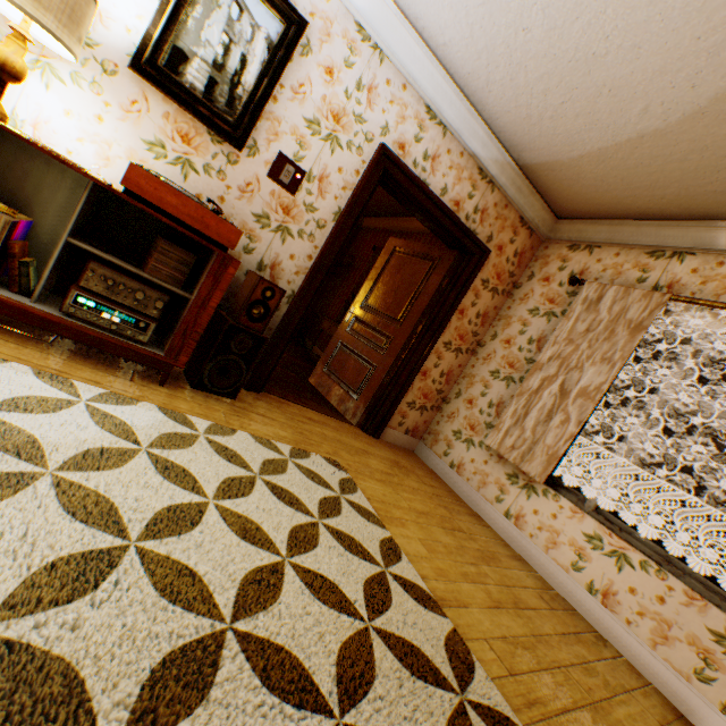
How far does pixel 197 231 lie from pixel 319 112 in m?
1.45

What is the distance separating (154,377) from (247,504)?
1324 millimetres

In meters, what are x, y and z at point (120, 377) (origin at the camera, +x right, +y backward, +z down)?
(-1.49, -2.23, 0.09)

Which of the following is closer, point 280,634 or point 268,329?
point 280,634

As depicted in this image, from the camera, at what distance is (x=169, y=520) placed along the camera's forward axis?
136 cm

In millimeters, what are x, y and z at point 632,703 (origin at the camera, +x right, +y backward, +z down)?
(1458, -1964, 1844)

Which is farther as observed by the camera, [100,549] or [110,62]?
[110,62]

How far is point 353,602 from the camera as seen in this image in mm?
1512

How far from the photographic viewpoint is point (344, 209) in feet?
10.3

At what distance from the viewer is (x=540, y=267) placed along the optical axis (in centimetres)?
420

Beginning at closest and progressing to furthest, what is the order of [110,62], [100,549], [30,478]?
[100,549], [30,478], [110,62]

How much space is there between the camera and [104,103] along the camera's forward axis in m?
2.27

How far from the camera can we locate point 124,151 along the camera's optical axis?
2391mm

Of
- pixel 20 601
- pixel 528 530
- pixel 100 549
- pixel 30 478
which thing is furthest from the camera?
pixel 528 530

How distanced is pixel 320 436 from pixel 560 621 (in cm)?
216

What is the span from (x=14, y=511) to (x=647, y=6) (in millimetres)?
3494

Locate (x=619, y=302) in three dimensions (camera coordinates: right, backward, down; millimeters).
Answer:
(2307, -3260, -545)

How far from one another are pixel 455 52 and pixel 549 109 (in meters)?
0.85

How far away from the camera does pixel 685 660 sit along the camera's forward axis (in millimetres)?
2236

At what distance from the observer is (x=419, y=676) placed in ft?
4.31

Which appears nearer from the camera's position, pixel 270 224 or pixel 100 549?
pixel 100 549

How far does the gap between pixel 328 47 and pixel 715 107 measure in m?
2.55

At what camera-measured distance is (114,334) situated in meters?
2.21
